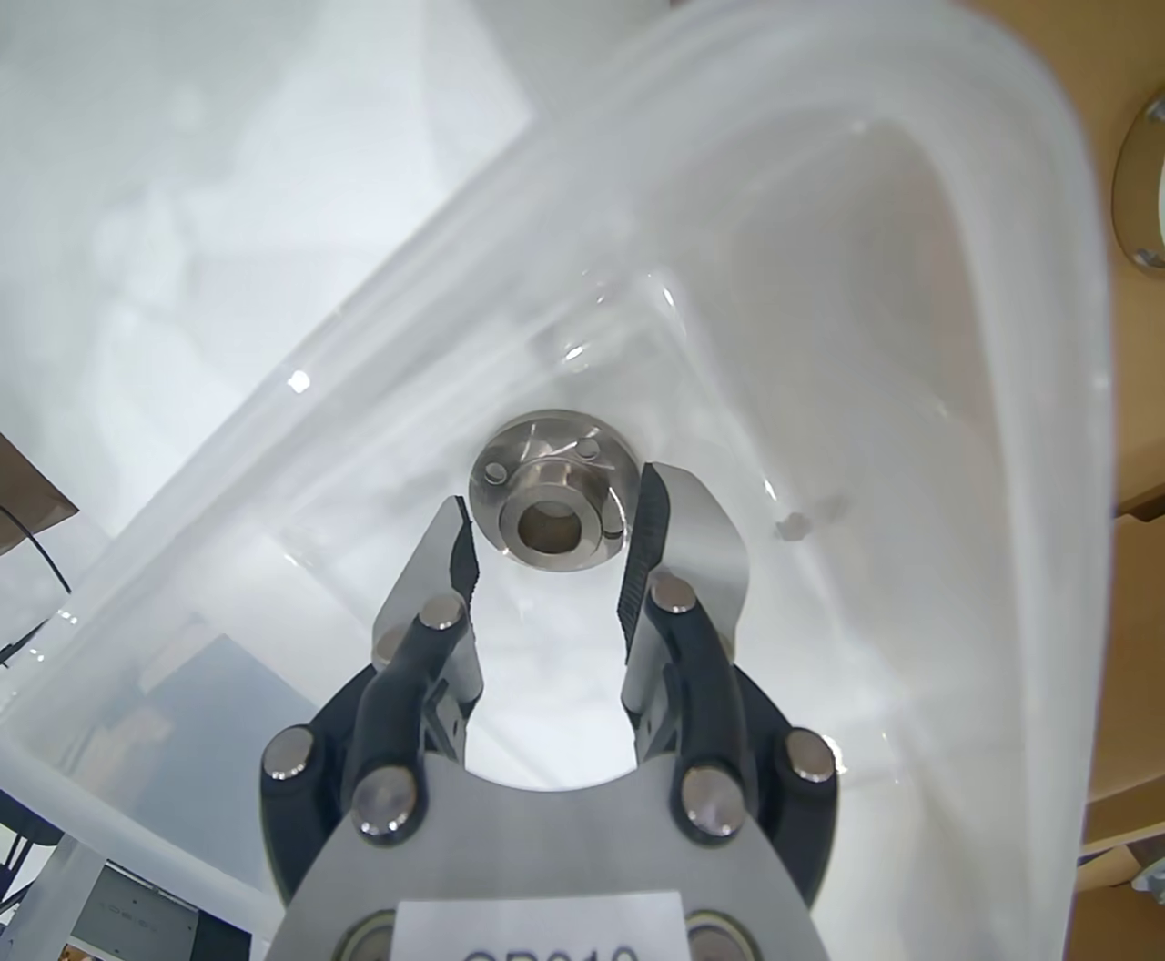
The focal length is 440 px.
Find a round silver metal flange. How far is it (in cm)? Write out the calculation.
Pixel: (556, 479)
Opposite edges: (538, 568), (567, 412)
Size in pixels = sqrt((567 - 538)**2 + (568 - 412)**2) = 159 px
True size ~ 5.0 cm
Distance = focal length * true size / size in pixels = 440 * 5.0 / 159 = 13.8 cm
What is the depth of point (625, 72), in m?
0.10
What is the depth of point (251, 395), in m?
0.15
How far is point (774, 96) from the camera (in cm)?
10.3
